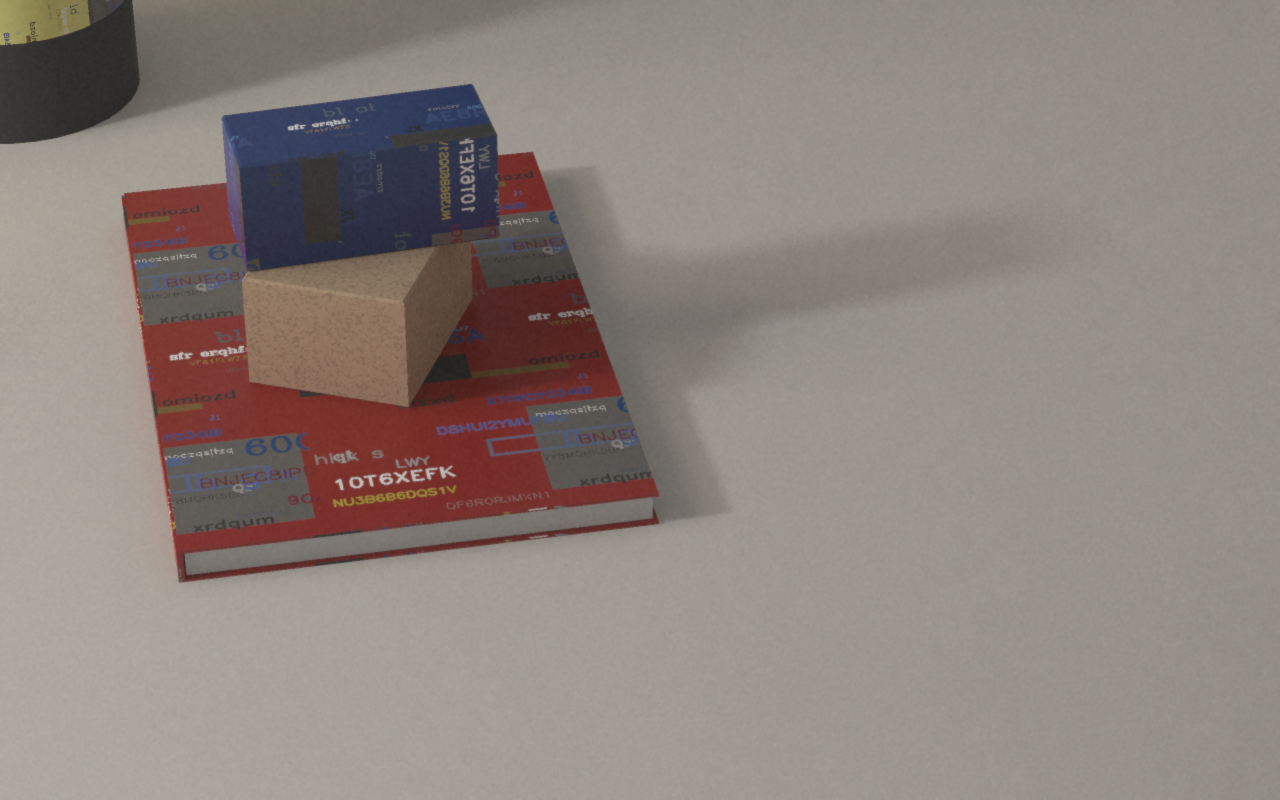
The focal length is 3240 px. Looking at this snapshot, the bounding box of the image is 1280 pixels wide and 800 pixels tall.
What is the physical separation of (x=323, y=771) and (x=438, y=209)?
20.3 centimetres

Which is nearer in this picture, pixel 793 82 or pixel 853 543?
pixel 853 543

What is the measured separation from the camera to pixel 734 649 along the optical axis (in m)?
0.926

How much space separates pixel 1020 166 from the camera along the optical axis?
3.792 ft

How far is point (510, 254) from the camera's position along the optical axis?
1083mm

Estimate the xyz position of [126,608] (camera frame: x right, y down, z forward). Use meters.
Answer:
(-0.149, 0.061, 0.941)

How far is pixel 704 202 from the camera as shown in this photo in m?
1.134

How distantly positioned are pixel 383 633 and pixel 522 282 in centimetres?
17.7

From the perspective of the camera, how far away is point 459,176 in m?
1.000

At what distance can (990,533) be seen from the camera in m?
0.973

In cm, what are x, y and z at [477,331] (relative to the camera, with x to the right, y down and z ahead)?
(-5.2, -2.2, 104.4)

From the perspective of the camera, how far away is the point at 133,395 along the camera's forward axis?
1.033 meters

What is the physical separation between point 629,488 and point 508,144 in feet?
0.764

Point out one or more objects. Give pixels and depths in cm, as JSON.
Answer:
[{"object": "book", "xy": [374, 469], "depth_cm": 98.0}]

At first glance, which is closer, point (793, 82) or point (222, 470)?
point (222, 470)

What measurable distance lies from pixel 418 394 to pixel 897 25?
1.049ft

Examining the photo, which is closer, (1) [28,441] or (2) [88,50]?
(1) [28,441]

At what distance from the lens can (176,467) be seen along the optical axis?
3.217ft
